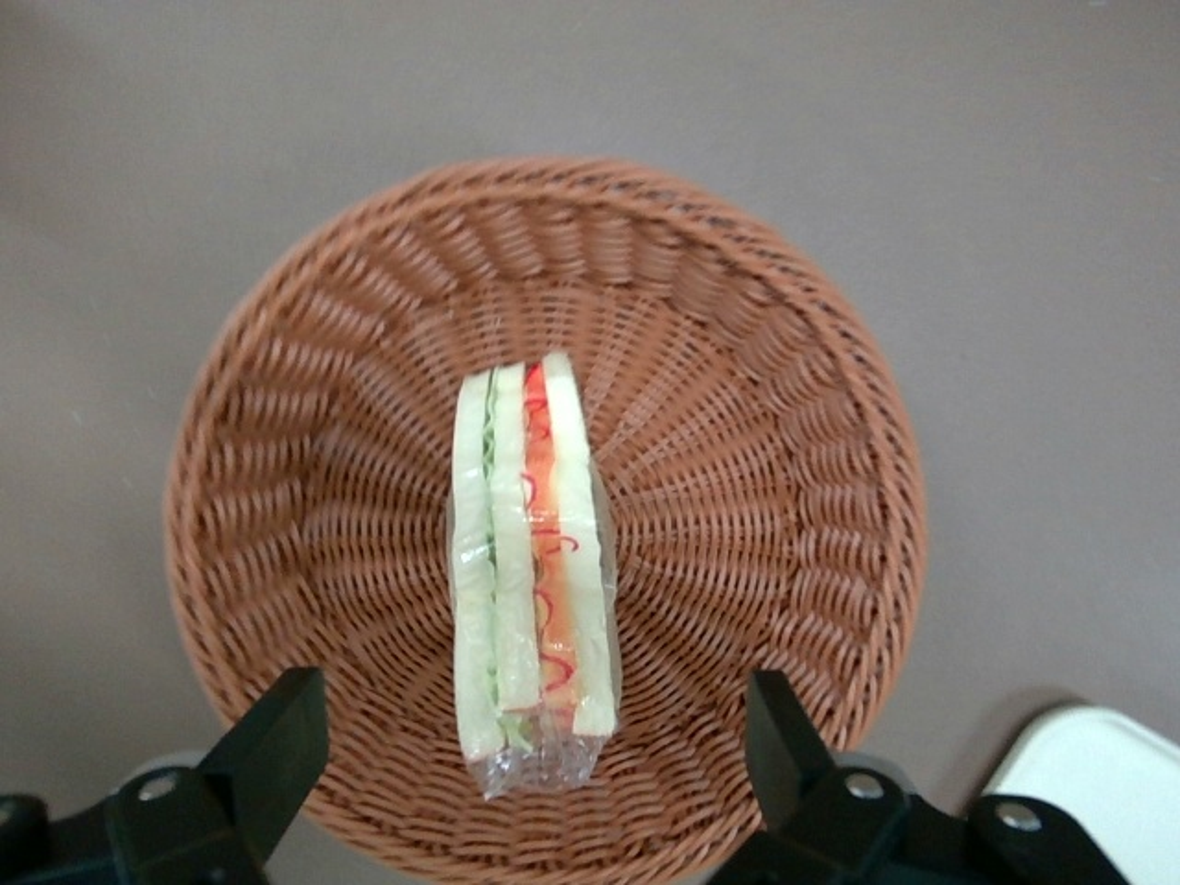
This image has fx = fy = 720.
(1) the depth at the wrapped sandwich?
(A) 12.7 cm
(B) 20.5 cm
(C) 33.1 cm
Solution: B
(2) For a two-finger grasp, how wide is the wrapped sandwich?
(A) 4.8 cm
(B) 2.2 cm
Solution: A
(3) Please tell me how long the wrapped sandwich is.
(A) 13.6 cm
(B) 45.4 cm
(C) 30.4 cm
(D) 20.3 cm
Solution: A
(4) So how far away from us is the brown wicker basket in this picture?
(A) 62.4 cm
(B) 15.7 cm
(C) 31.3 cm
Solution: C
